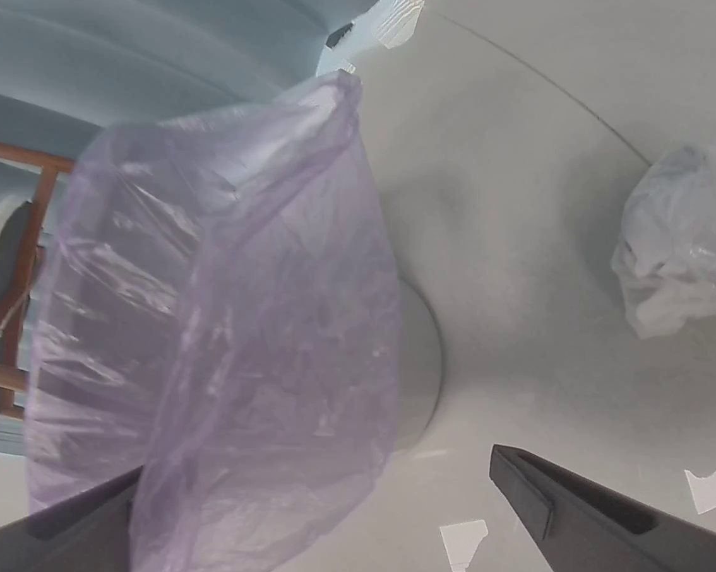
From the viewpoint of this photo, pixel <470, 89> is 11.3in away.
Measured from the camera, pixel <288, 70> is 17.8in away.
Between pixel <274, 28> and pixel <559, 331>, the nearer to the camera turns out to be pixel <559, 331>.
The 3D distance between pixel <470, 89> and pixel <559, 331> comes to 9.5in.
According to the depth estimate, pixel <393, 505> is 9.6in from the camera.
